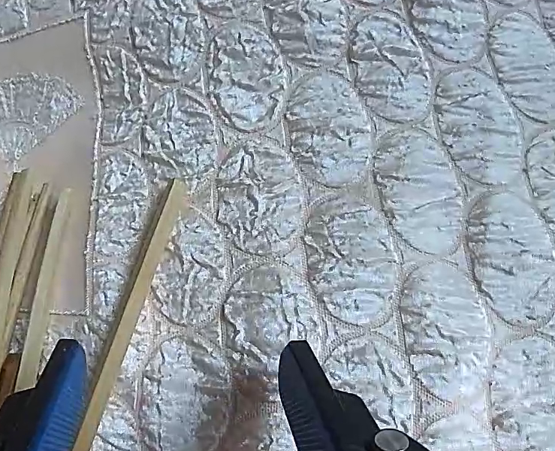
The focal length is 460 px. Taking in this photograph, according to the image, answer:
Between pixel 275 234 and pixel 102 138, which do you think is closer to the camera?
pixel 275 234

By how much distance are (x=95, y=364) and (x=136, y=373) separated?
15 millimetres

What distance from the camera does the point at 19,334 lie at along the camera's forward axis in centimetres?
15.2

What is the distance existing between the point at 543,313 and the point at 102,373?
14.5cm

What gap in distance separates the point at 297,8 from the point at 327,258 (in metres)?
0.095

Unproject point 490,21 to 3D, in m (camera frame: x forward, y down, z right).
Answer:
(0.156, -0.078, 0.087)

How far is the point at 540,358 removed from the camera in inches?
4.88

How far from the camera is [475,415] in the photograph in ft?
0.394

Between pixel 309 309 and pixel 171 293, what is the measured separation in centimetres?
4.7

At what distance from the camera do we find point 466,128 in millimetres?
155

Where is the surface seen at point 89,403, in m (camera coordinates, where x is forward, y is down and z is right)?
(0.135, 0.059, -0.060)

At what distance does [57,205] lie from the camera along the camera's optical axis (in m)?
0.169

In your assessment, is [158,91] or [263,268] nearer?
[263,268]

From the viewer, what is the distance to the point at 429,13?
0.521 feet

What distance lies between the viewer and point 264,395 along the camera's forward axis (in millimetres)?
134

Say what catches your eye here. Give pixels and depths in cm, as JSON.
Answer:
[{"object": "pinkish quilted cloth", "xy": [432, 191], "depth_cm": 15.2}]

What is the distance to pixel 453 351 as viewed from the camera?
13.0cm

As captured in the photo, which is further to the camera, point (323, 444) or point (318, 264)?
point (318, 264)
